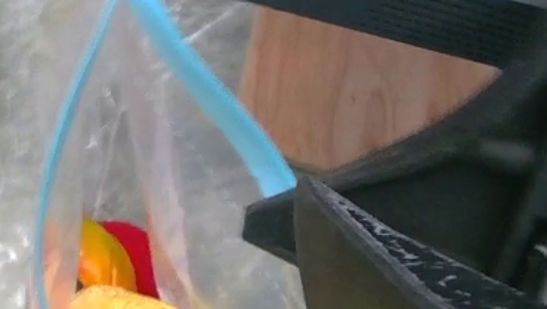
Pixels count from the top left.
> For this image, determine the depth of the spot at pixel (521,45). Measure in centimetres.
Around 24.4 cm
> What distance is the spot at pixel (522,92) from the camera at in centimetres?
Around 16.6 cm
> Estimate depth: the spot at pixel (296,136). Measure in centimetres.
Around 49.7 cm
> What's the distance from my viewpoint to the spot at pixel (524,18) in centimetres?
Around 22.9 cm
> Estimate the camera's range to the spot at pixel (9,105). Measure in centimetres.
Around 42.5 cm
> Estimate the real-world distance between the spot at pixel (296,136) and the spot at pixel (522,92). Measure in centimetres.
Around 33.3 cm
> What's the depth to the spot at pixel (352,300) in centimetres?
Around 10.8 cm
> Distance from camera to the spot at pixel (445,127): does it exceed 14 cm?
Yes
